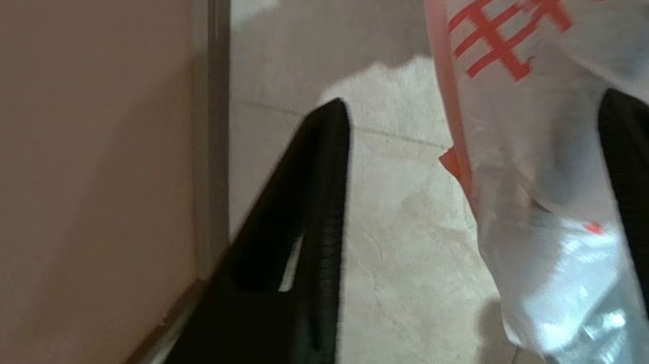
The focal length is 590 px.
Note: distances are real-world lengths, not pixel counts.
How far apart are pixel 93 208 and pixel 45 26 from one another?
126 mm

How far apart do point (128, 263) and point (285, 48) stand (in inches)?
8.31

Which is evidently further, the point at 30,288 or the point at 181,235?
the point at 181,235

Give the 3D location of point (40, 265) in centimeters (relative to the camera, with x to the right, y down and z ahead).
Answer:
(-16.4, 4.8, 38.4)

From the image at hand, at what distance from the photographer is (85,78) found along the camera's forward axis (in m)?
0.38

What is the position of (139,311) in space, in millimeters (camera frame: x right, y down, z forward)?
(-141, 100, 500)

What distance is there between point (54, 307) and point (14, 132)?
0.406 ft

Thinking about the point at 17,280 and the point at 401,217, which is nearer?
the point at 17,280

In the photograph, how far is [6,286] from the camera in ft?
1.19

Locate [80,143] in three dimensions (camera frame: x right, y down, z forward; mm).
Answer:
(-147, -25, 390)

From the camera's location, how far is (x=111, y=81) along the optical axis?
400 mm

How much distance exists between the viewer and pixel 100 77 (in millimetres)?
391

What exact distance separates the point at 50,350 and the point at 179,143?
16.8 centimetres

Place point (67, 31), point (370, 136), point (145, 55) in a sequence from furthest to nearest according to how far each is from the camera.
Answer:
point (370, 136) > point (145, 55) > point (67, 31)

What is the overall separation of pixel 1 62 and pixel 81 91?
0.06m

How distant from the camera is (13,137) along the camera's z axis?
341mm

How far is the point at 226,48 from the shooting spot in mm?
522

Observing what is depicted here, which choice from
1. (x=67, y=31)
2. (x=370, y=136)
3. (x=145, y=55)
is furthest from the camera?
(x=370, y=136)

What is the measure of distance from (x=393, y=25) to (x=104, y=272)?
0.28m

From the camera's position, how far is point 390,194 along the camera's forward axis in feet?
1.77

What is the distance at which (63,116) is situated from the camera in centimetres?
36.9

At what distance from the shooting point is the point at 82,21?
366mm

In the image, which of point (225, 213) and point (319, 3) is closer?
point (319, 3)
